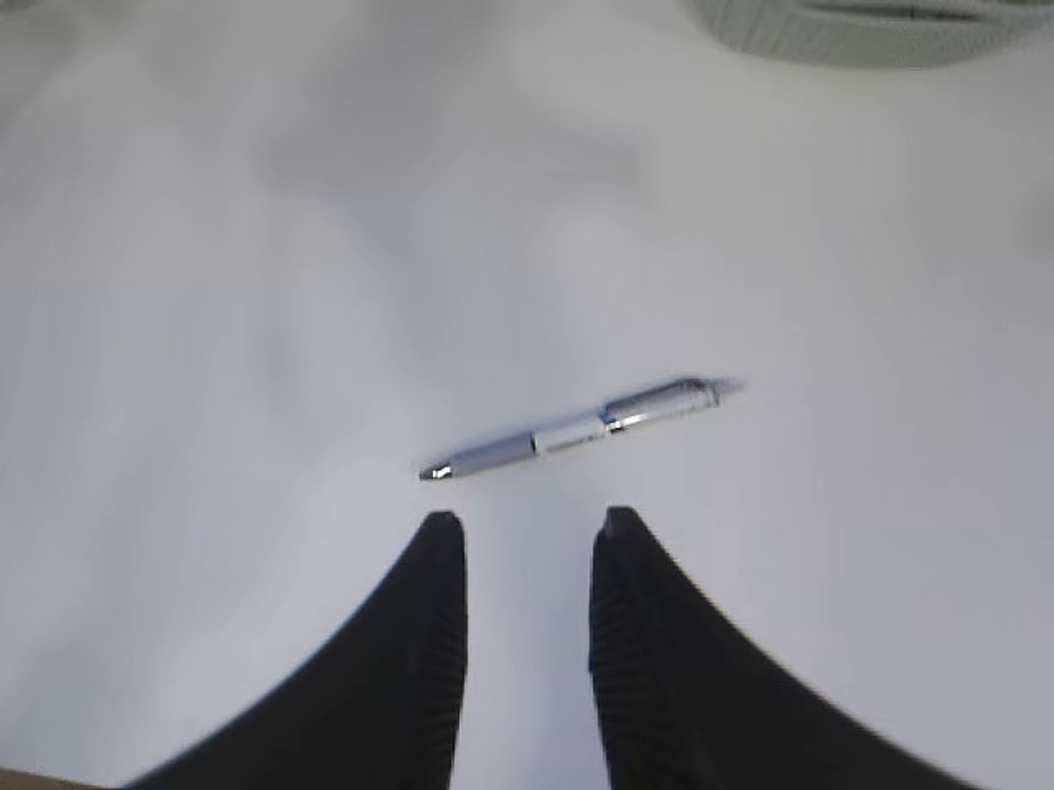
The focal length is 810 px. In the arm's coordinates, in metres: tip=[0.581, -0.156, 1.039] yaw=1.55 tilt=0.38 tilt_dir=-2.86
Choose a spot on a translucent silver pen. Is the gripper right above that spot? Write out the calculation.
Translucent silver pen: pixel (685, 395)
Where the gripper would land: (576, 382)
Gap right in the picture ≈ 0.048 m
Gap up in the picture ≈ -0.005 m
Picture right, in the arm's axes = (cos(yaw), sin(yaw)) = (cos(1.55), sin(1.55)) = (0.021, 1.000)
Picture up, in the arm's axes = (-sin(yaw), cos(yaw)) = (-1.000, 0.021)
Move = gap right · picture right + gap up · picture up = 0.048 · (0.021, 1.000) + (-0.005) · (-1.000, 0.021) = (0.006, 0.048) m
New position = tip + move = (0.581, -0.156) + (0.006, 0.048) = (0.587, -0.108) m
Length of the move = √(0.006² + 0.048²) = 0.048 m
Lined up (within 0.02 m)? 0.048 ≥ 0.02, so no
